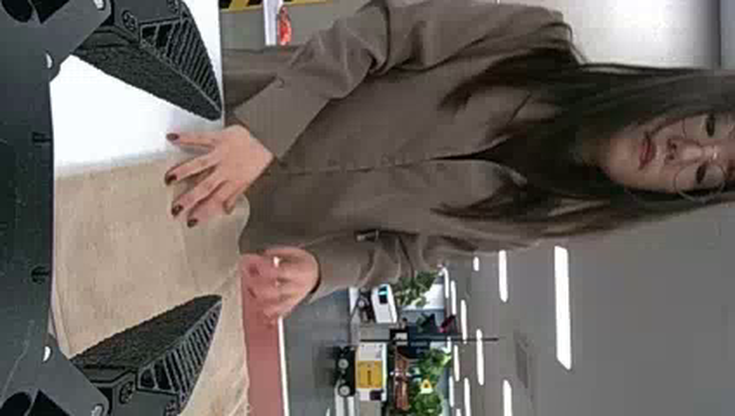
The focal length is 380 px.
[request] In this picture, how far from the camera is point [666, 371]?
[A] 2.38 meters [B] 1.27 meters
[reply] [A] 2.38 meters
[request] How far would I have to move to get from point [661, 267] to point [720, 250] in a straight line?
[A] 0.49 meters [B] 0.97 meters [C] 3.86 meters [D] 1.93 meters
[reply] [A] 0.49 meters
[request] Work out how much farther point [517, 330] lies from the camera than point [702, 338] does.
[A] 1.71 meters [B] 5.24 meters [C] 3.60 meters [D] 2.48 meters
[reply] [C] 3.60 meters
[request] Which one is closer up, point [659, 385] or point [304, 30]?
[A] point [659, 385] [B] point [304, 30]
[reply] [B] point [304, 30]
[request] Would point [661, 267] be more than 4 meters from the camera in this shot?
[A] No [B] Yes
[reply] [A] No
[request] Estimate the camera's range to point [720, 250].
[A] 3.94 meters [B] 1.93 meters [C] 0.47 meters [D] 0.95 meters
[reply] [B] 1.93 meters
